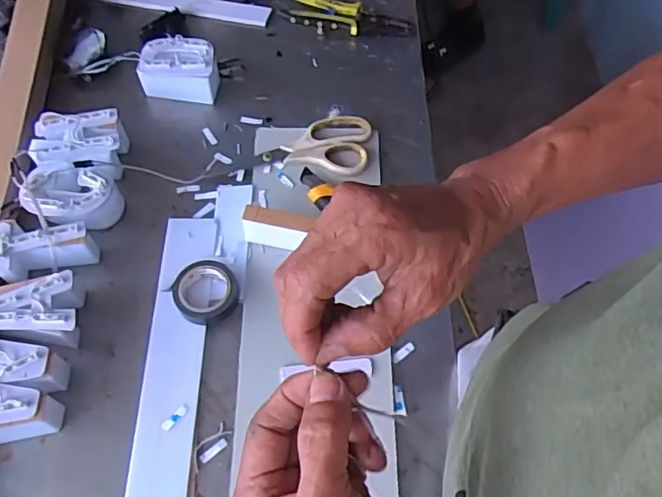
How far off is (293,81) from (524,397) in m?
0.500

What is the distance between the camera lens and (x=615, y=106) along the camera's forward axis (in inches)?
12.80

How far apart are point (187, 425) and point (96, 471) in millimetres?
82

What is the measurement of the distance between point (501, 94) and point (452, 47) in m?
0.210

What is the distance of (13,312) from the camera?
490mm

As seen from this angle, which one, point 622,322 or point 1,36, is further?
point 1,36

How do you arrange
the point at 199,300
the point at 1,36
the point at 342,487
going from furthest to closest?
the point at 1,36, the point at 199,300, the point at 342,487

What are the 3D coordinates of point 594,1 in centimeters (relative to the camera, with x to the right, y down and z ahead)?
(81.2, -76.1, 173.9)

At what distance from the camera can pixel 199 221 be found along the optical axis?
1.925 ft

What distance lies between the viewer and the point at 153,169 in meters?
0.613

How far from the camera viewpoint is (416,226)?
0.264m

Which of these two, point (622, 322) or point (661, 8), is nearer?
point (622, 322)

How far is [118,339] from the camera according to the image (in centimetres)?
53.2

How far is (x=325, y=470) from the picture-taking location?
0.809 feet

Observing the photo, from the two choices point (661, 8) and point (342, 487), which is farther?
point (661, 8)

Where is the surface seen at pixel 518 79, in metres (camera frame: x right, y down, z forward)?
(0.589, -0.529, 1.771)

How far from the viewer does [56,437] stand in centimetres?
48.9

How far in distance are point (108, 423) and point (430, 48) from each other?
4.877 ft

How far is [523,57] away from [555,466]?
1750 millimetres

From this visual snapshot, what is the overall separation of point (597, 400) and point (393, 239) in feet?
0.392

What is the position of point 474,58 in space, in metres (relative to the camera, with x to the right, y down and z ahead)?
(0.440, -0.582, 1.732)

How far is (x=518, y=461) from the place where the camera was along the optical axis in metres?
0.284

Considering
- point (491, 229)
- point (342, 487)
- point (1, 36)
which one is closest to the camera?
point (342, 487)
